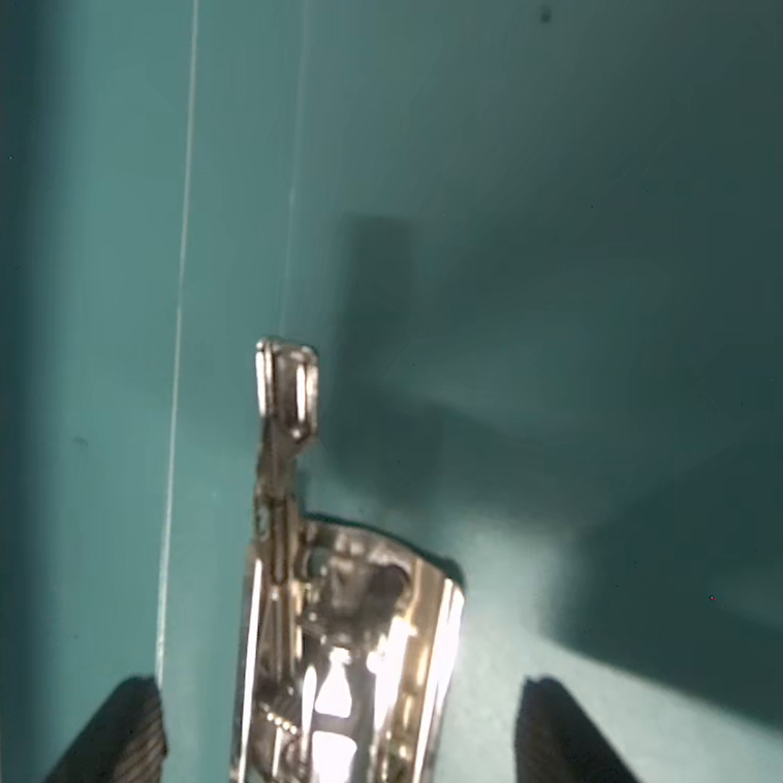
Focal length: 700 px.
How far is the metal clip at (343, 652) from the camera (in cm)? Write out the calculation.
True span ≈ 3.6 cm
Endpoints: (243, 646), (455, 660)
Span in the image = √((455 − 243)² + (660 − 646)²) = 212 px
Depth = focal length × true span / span in the image = 700 × 3.6 / 212 = 11.9 cm
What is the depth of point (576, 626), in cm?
10.3
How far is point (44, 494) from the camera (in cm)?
14.5
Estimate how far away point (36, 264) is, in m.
0.134
